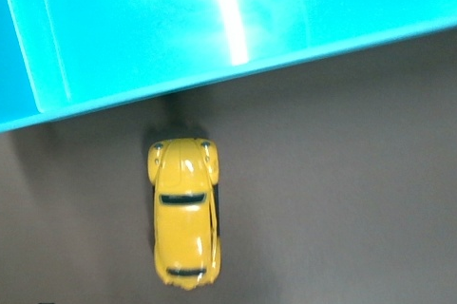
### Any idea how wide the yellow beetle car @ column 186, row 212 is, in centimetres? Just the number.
4.3

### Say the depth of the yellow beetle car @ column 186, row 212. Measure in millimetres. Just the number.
235

